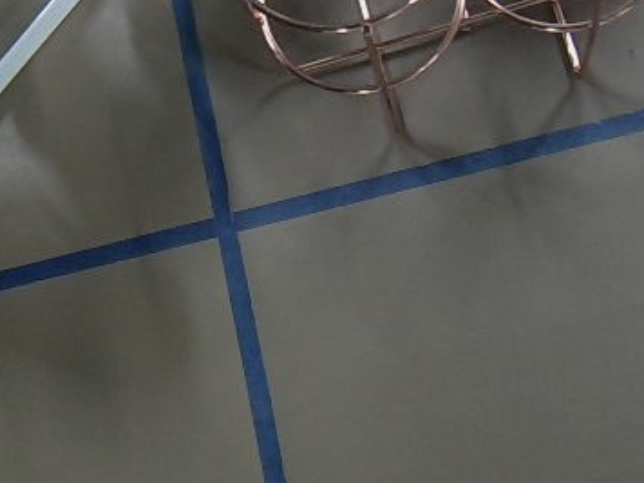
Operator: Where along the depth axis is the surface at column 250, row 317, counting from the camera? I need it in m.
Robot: 0.397
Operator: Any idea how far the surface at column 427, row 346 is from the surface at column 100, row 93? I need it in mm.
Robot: 208
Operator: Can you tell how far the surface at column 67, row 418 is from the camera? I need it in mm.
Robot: 405
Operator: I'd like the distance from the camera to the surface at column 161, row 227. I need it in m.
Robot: 0.414
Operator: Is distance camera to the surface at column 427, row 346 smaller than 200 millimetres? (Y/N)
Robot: N.
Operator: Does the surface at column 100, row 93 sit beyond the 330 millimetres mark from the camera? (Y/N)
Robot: Y.
